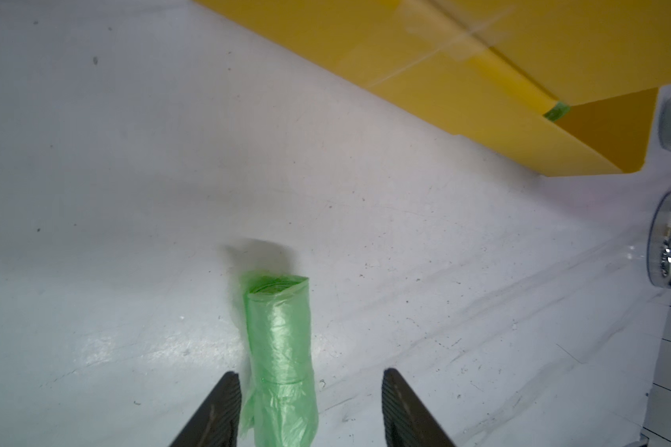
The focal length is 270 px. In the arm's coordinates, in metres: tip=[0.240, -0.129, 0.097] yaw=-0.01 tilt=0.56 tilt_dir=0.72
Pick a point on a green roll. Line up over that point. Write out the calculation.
Green roll: at (280, 410)
Spot straight below the gripper: (262, 319)
Gap right in the picture ~ 0.009 m
Gap up in the picture ~ -0.053 m
Picture right, in the arm's axes = (cos(yaw), sin(yaw)) = (cos(-0.01), sin(-0.01)) = (1.000, -0.010)
Picture up, in the arm's axes = (-sin(yaw), cos(yaw)) = (0.010, 1.000)
Move = gap right * picture right + gap up * picture up = 0.009 * (1.000, -0.010) + (-0.053) * (0.010, 1.000) = (0.008, -0.053) m
Target = tip + move = (0.240, -0.129) + (0.008, -0.053) = (0.248, -0.182) m
Length of the move = sqrt(0.008**2 + (-0.053)**2) = 0.054 m
Lined up already (within 0.02 m)? 0.054 >= 0.02, so no
